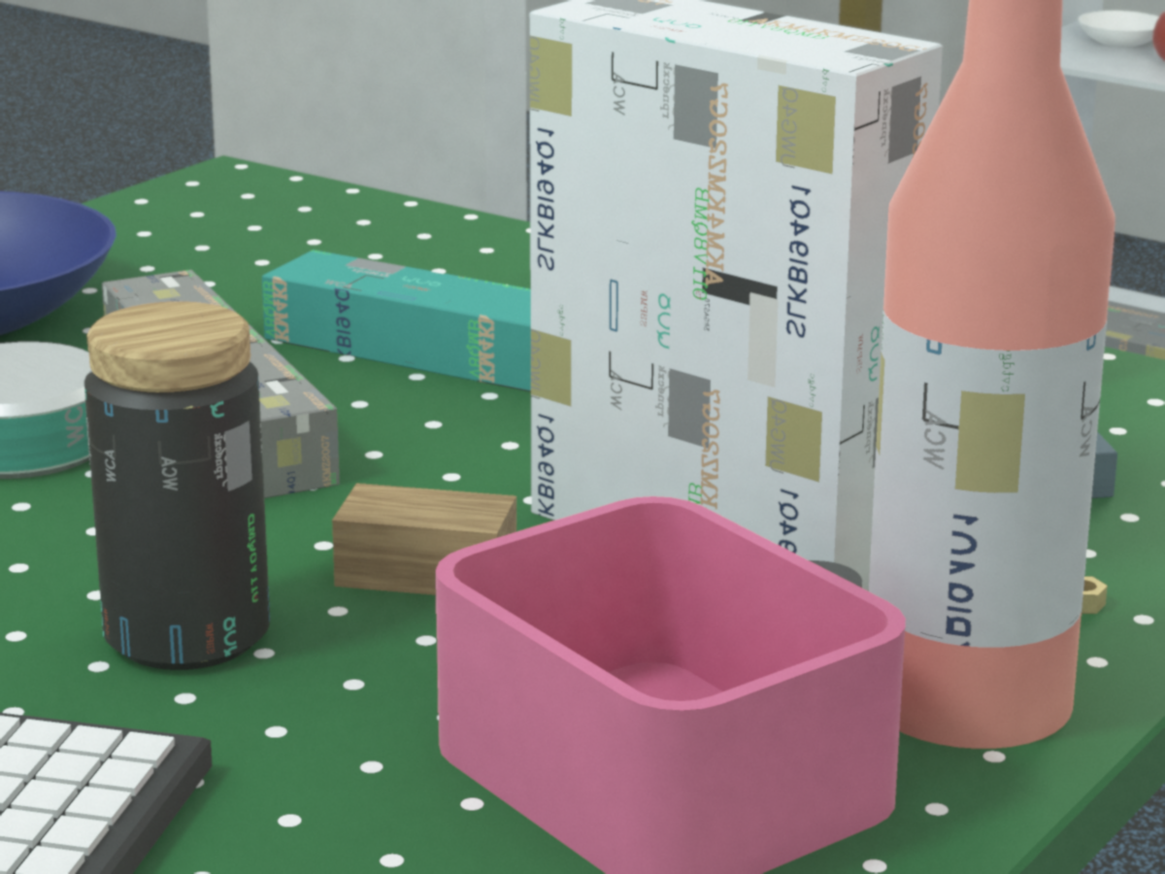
Operator: Estimate the distance from the camera to the bin located at x=676, y=640. In inches, please. Leave out the unit.
Robot: 37.7
Operator: Tell me by how much the block located at x=411, y=533 is farther from the camera than the spot at pixel x=823, y=732. In inches, please. Leave out the unit.
Robot: 7.2
Operator: What's the distance between the spot at pixel x=823, y=732 and the spot at pixel x=1143, y=645? In inches, please. Leave out the unit.
Robot: 8.1
Operator: Where along the depth axis is the spot at pixel x=164, y=287, counting from the camera? In inches, please. Leave out the unit.
Robot: 49.2
Operator: Tell me the distance from the camera to the box located at x=715, y=260. In inches, please. Leave out the unit.
Robot: 39.0
